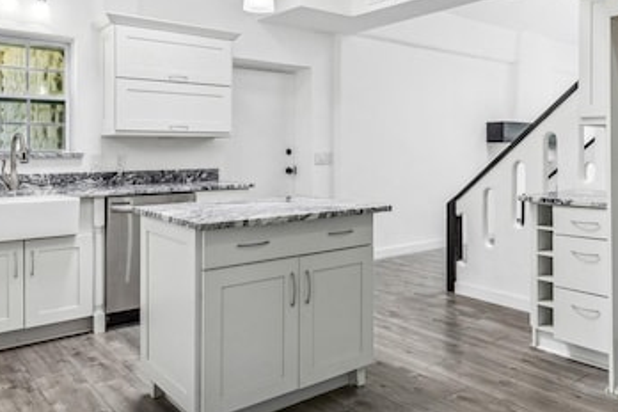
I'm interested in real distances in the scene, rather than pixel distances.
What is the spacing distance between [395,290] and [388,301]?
336mm

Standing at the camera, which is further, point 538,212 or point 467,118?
point 467,118

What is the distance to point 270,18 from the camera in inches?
203

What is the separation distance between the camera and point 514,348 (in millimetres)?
3530

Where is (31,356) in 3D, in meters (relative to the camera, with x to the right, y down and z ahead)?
(-1.65, 0.88, 3.60)

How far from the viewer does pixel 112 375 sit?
325 centimetres

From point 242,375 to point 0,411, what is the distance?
123 centimetres

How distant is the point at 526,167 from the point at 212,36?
2745mm

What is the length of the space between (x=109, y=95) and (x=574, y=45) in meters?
7.15

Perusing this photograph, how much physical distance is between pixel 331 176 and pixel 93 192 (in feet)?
8.42

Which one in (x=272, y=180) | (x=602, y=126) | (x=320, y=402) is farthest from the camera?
(x=272, y=180)

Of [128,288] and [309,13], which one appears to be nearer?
[128,288]

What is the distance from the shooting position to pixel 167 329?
2.66 m

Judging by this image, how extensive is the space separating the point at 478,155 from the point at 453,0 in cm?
328

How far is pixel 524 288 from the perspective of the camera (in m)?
4.34

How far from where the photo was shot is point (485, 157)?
7.27m

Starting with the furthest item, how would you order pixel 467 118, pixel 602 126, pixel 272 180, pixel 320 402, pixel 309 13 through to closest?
pixel 467 118 > pixel 272 180 > pixel 309 13 > pixel 602 126 > pixel 320 402

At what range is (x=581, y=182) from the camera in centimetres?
365

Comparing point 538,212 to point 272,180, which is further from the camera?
point 272,180

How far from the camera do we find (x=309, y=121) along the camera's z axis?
5724mm

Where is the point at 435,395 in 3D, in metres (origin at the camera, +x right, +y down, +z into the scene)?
(0.64, 0.93, 2.91)

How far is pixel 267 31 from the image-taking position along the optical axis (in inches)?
208

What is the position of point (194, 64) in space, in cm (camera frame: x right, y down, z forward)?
(-93, -116, 456)
